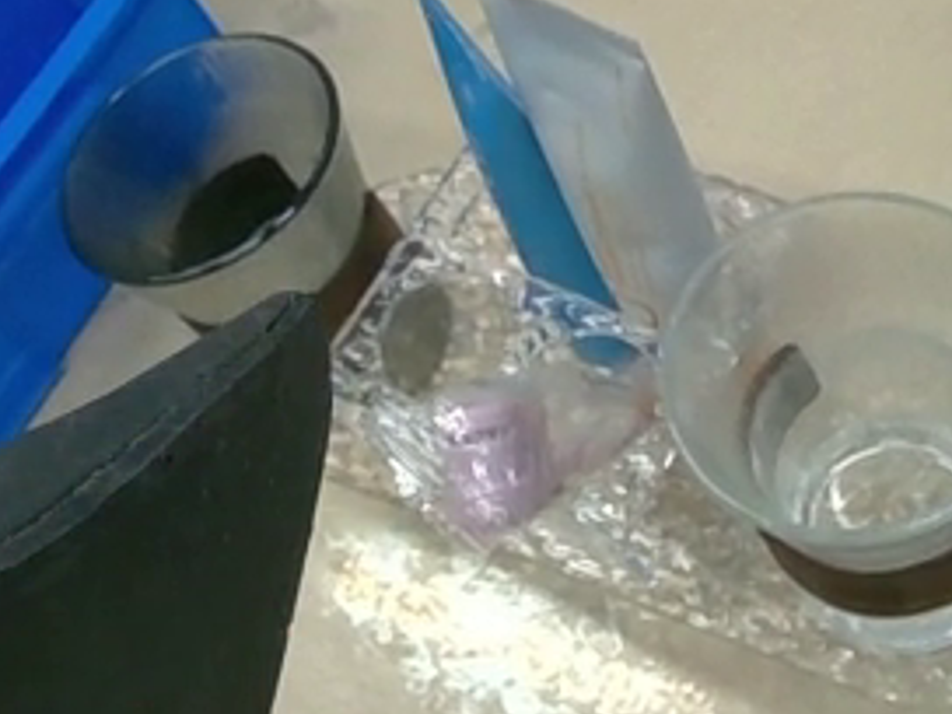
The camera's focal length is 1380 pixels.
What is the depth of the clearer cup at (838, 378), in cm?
33.8
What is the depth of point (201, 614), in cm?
10.7
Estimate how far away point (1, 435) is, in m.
0.465
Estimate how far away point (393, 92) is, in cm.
52.4
